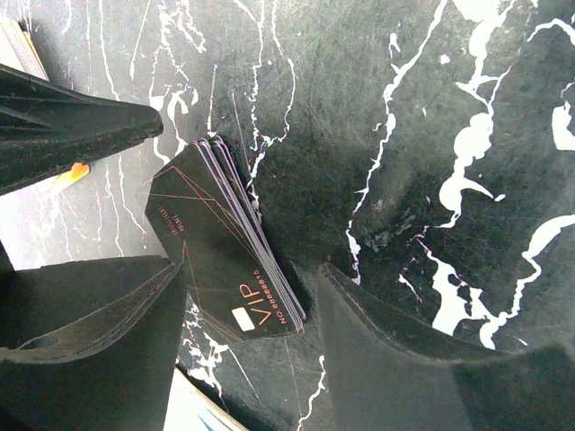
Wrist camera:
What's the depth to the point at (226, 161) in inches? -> 6.0
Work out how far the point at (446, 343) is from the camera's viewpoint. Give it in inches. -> 3.0
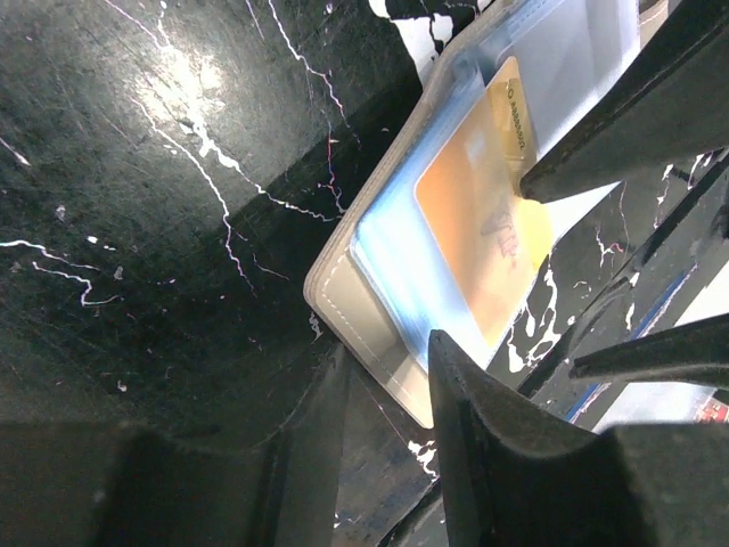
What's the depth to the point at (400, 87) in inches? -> 5.2
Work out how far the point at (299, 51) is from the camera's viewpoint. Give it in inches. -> 4.4
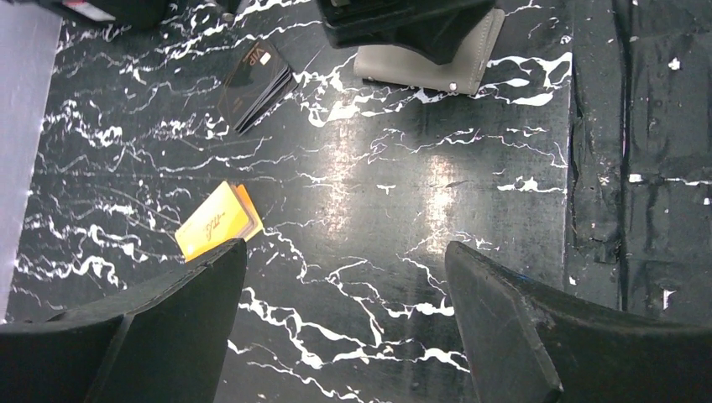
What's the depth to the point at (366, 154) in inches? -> 12.4
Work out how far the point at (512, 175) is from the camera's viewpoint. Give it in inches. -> 10.4
